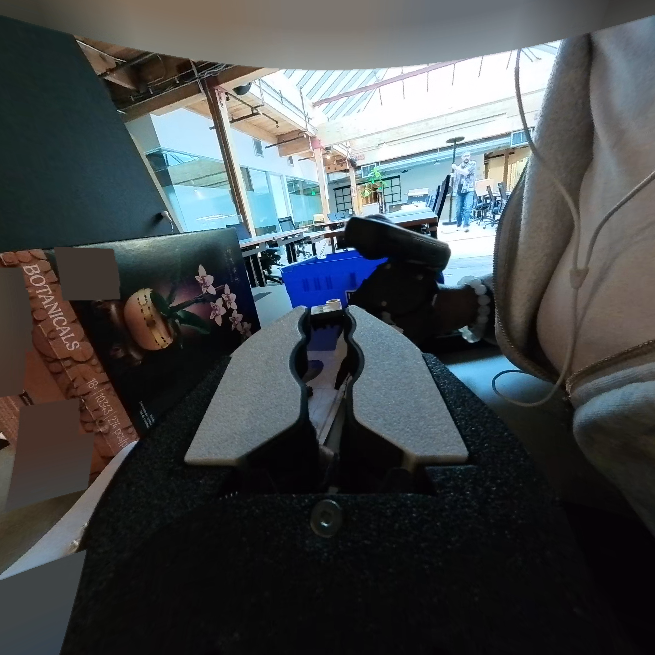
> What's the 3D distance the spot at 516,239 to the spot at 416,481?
roughly 22.8cm
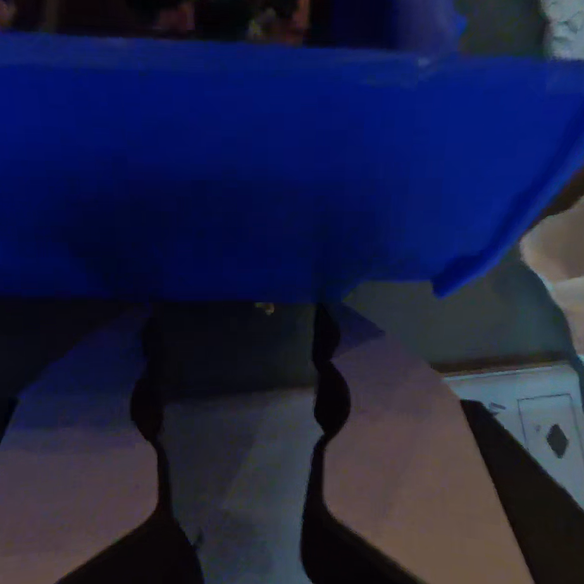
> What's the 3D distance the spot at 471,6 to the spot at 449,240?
roughly 14.5cm
